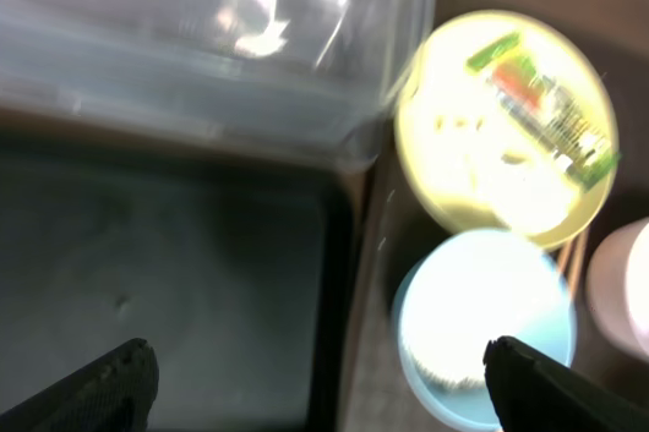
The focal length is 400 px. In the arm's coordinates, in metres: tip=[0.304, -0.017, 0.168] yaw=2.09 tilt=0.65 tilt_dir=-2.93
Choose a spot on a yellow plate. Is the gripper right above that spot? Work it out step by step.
Yellow plate: pixel (445, 94)
Going straight down, the gripper lands at: (257, 310)
Gap right in the image ≈ 0.139 m
Gap up in the image ≈ 0.162 m
Image right, in the arm's axes = (cos(yaw), sin(yaw)) = (cos(2.09), sin(2.09)) = (-0.496, 0.868)
Image up, in the arm's axes = (-sin(yaw), cos(yaw)) = (-0.868, -0.496)
Move = gap right × image right + gap up × image up = 0.139 × (-0.496, 0.868) + 0.162 × (-0.868, -0.496) = (-0.210, 0.040) m
New position = tip + move = (0.304, -0.017) + (-0.210, 0.040) = (0.094, 0.023) m
Length of the move = √((-0.210)² + 0.040²) = 0.214 m
Lined up (within 0.02 m)? 0.214 ≥ 0.02, so no
